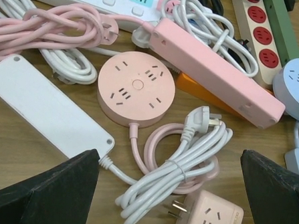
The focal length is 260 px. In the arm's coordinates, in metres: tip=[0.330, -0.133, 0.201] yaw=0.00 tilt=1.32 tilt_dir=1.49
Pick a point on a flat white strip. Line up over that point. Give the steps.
Flat white strip: pixel (45, 112)
Where the gripper would land: (137, 189)
Offset right in the image ≈ -0.102 m
Offset up in the image ≈ 0.084 m
Image right, in the arm's axes = (cos(yaw), sin(yaw)) = (cos(0.00), sin(0.00)) = (1.000, 0.000)
Image up, in the arm's axes = (-sin(yaw), cos(yaw)) = (0.000, 1.000)
Move = offset right × image right + offset up × image up = -0.102 × (1.000, 0.000) + 0.084 × (0.000, 1.000) = (-0.102, 0.084) m
Goal = tip + move = (0.330, -0.133) + (-0.102, 0.084) = (0.228, -0.049) m
Length of the move = √((-0.102)² + 0.084²) = 0.132 m
Already lined up (within 0.02 m)? 0.132 ≥ 0.02, so no
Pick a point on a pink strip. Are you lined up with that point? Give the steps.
Pink strip: pixel (212, 72)
Where the gripper would land: (137, 189)
Offset right in the image ≈ 0.084 m
Offset up in the image ≈ 0.148 m
Image right, in the arm's axes = (cos(yaw), sin(yaw)) = (cos(0.00), sin(0.00)) = (1.000, 0.000)
Image up, in the arm's axes = (-sin(yaw), cos(yaw)) = (0.000, 1.000)
Move = offset right × image right + offset up × image up = 0.084 × (1.000, 0.000) + 0.148 × (0.000, 1.000) = (0.084, 0.148) m
Goal = tip + move = (0.330, -0.133) + (0.084, 0.148) = (0.414, 0.015) m
Length of the move = √(0.084² + 0.148²) = 0.170 m
Lined up (within 0.02 m)? 0.170 ≥ 0.02, so no
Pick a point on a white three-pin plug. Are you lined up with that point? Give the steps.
White three-pin plug: pixel (203, 120)
Where the gripper would land: (137, 189)
Offset right in the image ≈ 0.076 m
Offset up in the image ≈ 0.089 m
Image right, in the arm's axes = (cos(yaw), sin(yaw)) = (cos(0.00), sin(0.00)) = (1.000, 0.000)
Image up, in the arm's axes = (-sin(yaw), cos(yaw)) = (0.000, 1.000)
Move = offset right × image right + offset up × image up = 0.076 × (1.000, 0.000) + 0.089 × (0.000, 1.000) = (0.076, 0.089) m
Goal = tip + move = (0.330, -0.133) + (0.076, 0.089) = (0.406, -0.044) m
Length of the move = √(0.076² + 0.089²) = 0.117 m
Lined up (within 0.02 m)? 0.117 ≥ 0.02, so no
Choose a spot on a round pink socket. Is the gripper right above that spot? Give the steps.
Round pink socket: pixel (138, 89)
Where the gripper would land: (137, 189)
Offset right in the image ≈ -0.002 m
Offset up in the image ≈ 0.133 m
Image right, in the arm's axes = (cos(yaw), sin(yaw)) = (cos(0.00), sin(0.00)) = (1.000, 0.000)
Image up, in the arm's axes = (-sin(yaw), cos(yaw)) = (0.000, 1.000)
Move = offset right × image right + offset up × image up = -0.002 × (1.000, 0.000) + 0.133 × (0.000, 1.000) = (-0.002, 0.133) m
Goal = tip + move = (0.330, -0.133) + (-0.002, 0.133) = (0.328, 0.000) m
Length of the move = √((-0.002)² + 0.133²) = 0.133 m
Lined up (within 0.02 m)? 0.133 ≥ 0.02, so no
